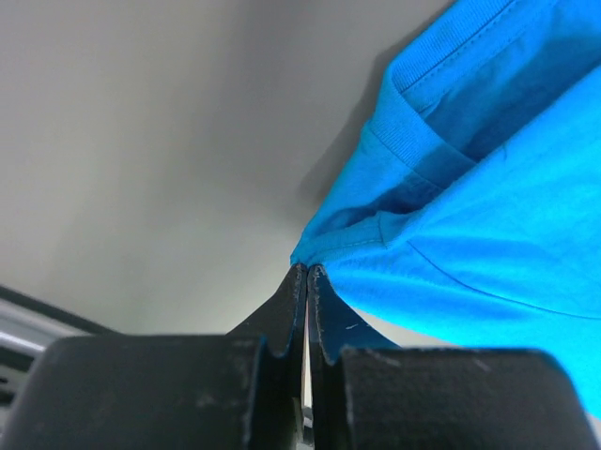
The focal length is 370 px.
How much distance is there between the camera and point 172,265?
183 mm

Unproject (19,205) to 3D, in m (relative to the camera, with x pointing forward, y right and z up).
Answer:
(0.164, -0.129, 0.009)

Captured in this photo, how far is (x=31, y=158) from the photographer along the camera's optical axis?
15.1 centimetres

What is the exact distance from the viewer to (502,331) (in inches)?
7.78

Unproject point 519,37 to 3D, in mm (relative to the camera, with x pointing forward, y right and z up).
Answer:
(128, 76, 66)

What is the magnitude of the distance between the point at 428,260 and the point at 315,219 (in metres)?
0.06

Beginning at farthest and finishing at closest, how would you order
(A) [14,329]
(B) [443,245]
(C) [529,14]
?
(A) [14,329] > (B) [443,245] > (C) [529,14]

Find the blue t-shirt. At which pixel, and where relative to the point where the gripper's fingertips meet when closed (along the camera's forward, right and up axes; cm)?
(488, 187), offset (-0.1, 7.4, 3.5)

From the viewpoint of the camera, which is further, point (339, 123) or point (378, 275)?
point (378, 275)

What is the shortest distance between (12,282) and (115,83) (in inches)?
5.10

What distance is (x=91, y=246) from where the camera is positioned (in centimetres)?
17.7

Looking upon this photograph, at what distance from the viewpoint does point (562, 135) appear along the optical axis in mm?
141

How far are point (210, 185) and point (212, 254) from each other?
0.126 ft

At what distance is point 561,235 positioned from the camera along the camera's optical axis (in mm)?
169

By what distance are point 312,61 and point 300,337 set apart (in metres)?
0.10

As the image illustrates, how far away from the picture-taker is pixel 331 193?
15.1cm

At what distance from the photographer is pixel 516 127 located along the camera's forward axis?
143mm

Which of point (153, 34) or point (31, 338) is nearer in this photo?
point (153, 34)
